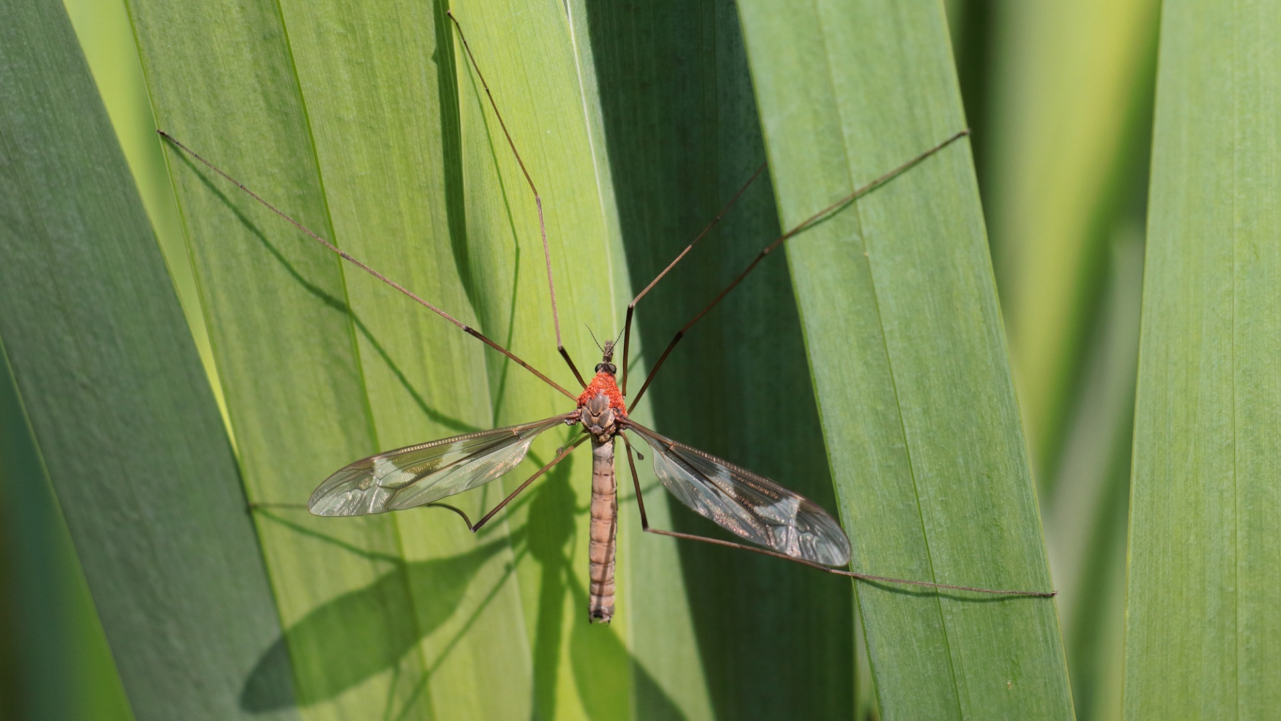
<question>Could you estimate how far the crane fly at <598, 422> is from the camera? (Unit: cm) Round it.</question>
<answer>6 centimeters.</answer>
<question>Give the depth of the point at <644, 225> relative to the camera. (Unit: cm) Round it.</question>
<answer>6 centimeters.</answer>
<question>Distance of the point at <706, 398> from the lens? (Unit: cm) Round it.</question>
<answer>6 centimeters.</answer>
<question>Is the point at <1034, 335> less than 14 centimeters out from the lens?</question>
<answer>Yes.</answer>
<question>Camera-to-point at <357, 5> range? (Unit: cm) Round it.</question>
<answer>5 centimeters.</answer>
